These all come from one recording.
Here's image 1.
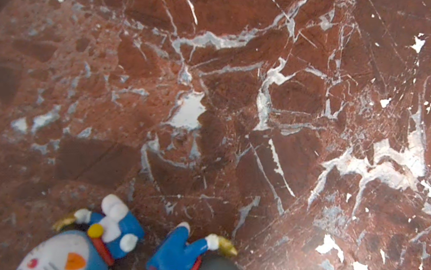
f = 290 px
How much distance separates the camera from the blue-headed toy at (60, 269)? 4.7 in
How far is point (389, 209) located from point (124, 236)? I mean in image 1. 5.5 in
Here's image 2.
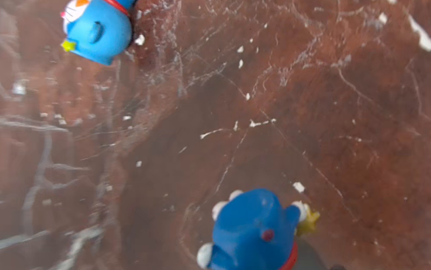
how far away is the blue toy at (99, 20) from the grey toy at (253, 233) 4.9 in
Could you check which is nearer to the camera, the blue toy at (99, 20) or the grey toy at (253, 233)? The grey toy
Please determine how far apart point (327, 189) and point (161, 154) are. 3.7 in
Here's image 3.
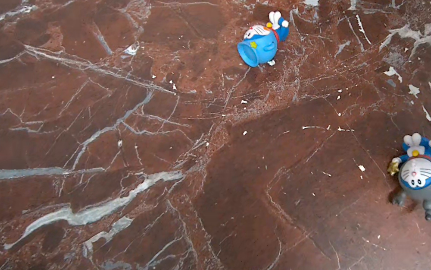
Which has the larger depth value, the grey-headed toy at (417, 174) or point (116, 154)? Point (116, 154)
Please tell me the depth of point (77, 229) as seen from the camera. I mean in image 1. 5.5 in
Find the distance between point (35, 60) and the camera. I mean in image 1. 6.2 in
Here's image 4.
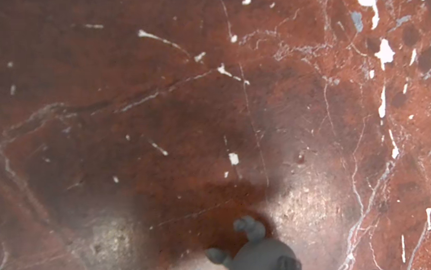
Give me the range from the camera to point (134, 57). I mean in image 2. 7.0 in
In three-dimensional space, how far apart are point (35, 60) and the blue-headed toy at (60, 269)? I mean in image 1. 3.5 in
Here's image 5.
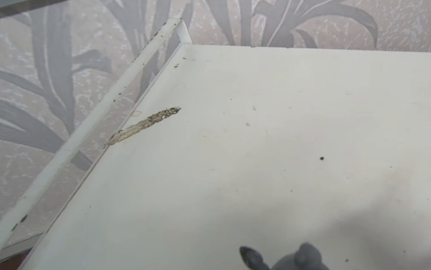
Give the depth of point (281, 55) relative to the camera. 9.1 in
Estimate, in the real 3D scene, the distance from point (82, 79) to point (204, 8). 7.8 in
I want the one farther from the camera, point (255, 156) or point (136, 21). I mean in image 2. Point (136, 21)
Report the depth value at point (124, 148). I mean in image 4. 4.7 in
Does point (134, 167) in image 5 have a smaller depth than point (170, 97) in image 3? Yes
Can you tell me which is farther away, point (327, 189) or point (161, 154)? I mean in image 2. Point (161, 154)
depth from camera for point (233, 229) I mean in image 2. 3.1 in
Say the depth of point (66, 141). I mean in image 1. 6.0 in
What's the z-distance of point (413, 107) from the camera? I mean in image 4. 5.0 in
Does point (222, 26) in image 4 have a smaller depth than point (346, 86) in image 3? Yes
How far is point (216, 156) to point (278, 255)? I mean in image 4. 1.7 in
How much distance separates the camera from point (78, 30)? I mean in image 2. 6.1 in
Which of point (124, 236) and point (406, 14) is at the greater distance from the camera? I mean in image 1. Point (406, 14)
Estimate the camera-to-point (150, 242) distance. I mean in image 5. 6.5 in
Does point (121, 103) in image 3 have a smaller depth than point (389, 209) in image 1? No
